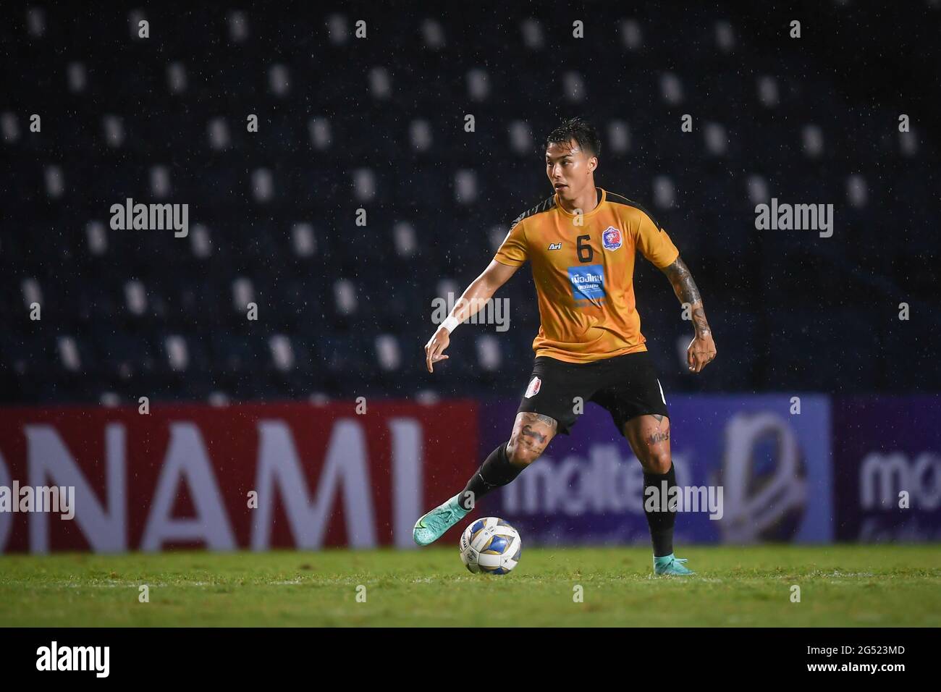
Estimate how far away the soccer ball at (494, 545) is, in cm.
1187.5
